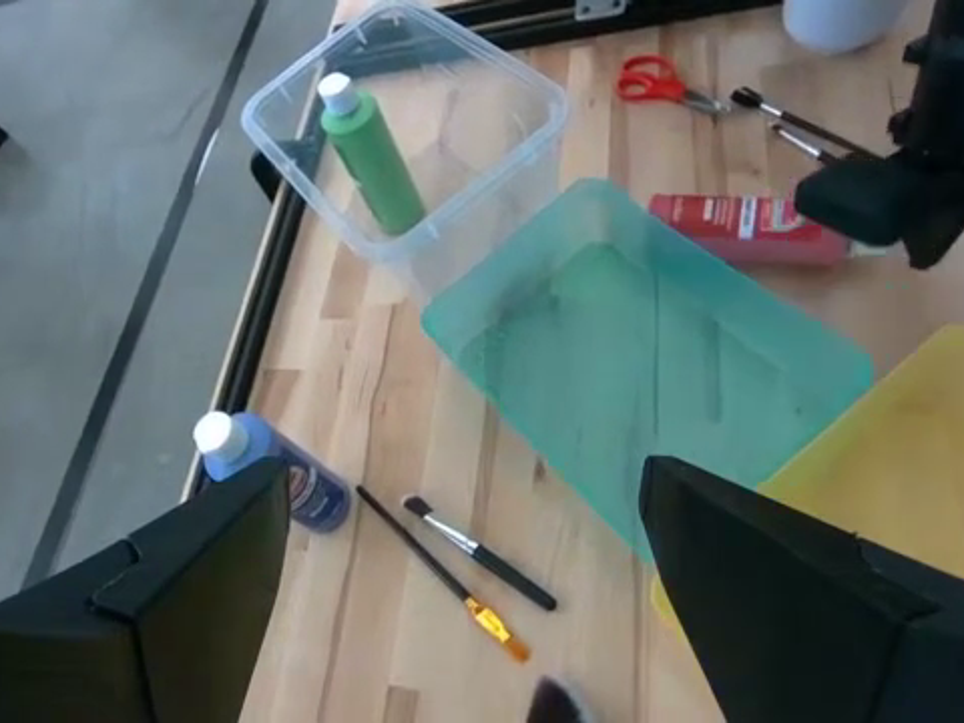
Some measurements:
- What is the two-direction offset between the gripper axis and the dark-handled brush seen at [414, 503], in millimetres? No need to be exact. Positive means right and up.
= [-7, -217]
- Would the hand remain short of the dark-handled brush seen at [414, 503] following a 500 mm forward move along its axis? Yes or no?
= no
